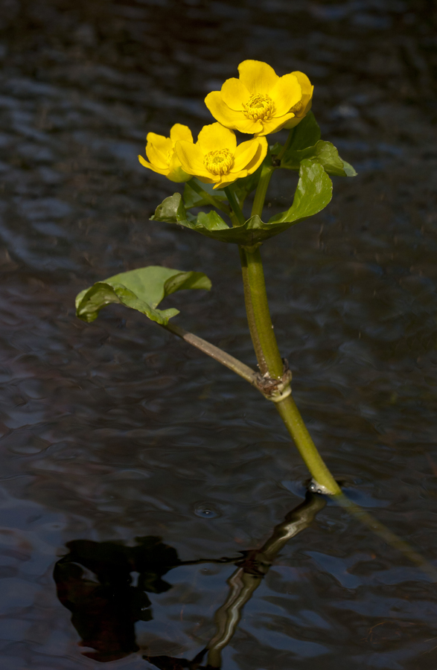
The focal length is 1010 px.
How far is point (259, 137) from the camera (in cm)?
32.7
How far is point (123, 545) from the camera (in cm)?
38.8
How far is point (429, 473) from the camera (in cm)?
42.8
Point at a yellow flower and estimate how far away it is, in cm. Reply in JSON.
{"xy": [260, 99], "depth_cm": 33.0}
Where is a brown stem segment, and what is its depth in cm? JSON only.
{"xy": [215, 353], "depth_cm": 37.1}
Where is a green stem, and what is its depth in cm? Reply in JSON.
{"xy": [263, 314], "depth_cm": 35.6}
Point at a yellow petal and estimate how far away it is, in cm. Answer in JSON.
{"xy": [304, 92], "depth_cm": 33.2}
